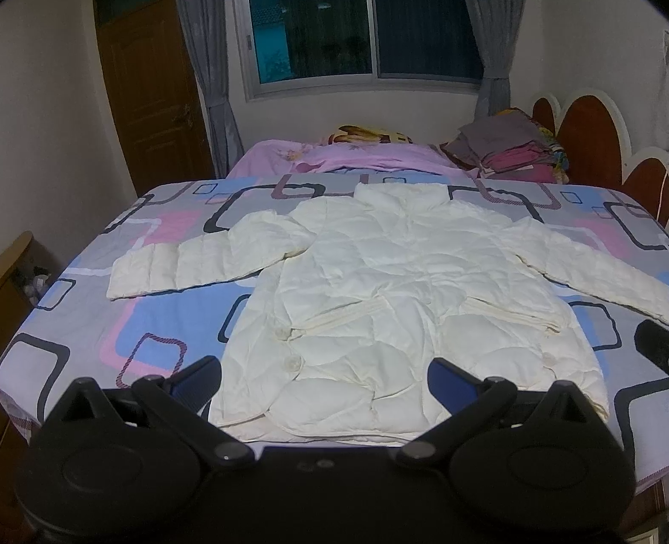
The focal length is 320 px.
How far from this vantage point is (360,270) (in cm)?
52.8

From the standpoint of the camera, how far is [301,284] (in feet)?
1.65

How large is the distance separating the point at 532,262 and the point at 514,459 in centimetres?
56.8

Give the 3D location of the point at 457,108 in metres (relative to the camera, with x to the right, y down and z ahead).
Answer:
(0.847, -1.128, 1.863)

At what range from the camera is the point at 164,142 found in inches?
80.69

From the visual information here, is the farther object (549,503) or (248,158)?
(248,158)

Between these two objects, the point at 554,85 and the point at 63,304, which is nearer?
the point at 63,304

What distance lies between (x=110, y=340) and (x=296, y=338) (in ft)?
1.12

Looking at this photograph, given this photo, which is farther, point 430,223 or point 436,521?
point 430,223

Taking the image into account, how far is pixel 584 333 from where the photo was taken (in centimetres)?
39.6

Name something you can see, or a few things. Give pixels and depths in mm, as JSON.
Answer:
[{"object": "bed", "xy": [121, 332], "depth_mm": 458}, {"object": "cream quilted jacket", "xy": [389, 293], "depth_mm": 463}, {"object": "pink blanket", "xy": [334, 161], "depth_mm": 1031}]

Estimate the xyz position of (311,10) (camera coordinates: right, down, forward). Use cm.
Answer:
(-13.3, -173.1, 156.5)

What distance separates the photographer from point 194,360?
41.7cm

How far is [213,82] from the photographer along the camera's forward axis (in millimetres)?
1700

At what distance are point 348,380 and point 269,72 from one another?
2.16 metres

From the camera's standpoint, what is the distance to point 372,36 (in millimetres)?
1659

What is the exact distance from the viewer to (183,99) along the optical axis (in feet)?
6.08

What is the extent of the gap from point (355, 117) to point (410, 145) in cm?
97.4
